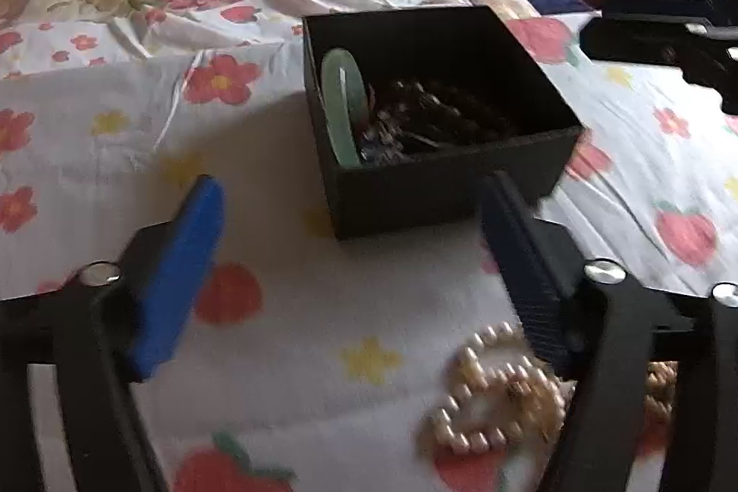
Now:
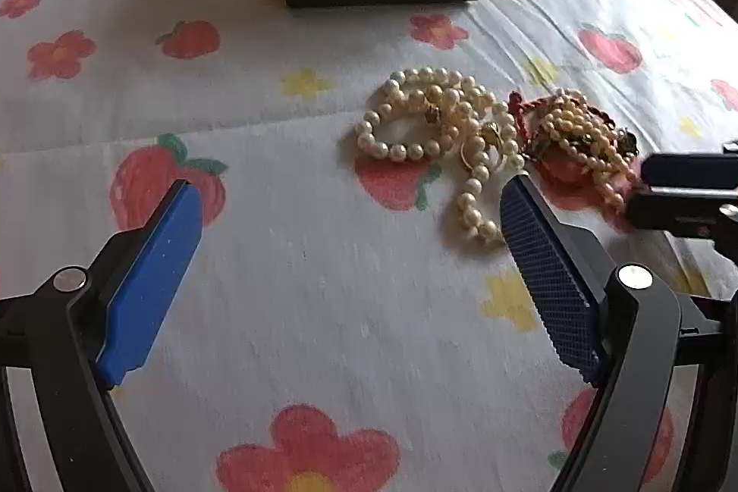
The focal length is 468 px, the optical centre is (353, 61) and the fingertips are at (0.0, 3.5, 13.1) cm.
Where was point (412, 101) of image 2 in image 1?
[493, 386]
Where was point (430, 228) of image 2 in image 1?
out of view
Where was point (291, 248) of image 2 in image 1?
out of view
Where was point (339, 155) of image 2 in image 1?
[416, 449]
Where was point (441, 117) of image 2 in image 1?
[523, 397]
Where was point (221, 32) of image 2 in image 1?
[262, 282]
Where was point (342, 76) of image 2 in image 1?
[409, 344]
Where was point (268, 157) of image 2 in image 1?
[340, 460]
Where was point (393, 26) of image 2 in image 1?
[459, 254]
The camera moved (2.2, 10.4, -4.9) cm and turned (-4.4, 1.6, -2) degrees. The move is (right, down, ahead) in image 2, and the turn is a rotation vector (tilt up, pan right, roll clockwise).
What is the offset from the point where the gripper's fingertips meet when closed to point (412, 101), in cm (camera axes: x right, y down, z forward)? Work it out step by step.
Match in image 1: (493, 386)
Lens distortion: too large to triangulate
Depth ~ 21.5 cm
Right of the camera = (x - centre x) * depth / focal length = (412 - 353) * 21.5 / 468 = 2.7 cm
Down from the camera = (y - centre y) * depth / focal length = (101 - 61) * 21.5 / 468 = 1.8 cm
Offset = (right, down, depth) - fingertips = (2.7, 1.8, 21.5) - (0.0, 3.5, 13.1) = (2.7, -1.7, 8.4) cm
Between the fingers? no
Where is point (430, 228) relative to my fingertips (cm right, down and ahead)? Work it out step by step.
Match in image 1: out of view, so can't triangulate
Depth ~ 17.4 cm
Right of the camera ~ 3.0 cm
Down from the camera ~ 6.6 cm
Offset = (right, down, depth) - fingertips = (3.0, 6.6, 17.4) - (0.0, 3.5, 13.1) = (3.0, 3.1, 4.3) cm
Between the fingers? no
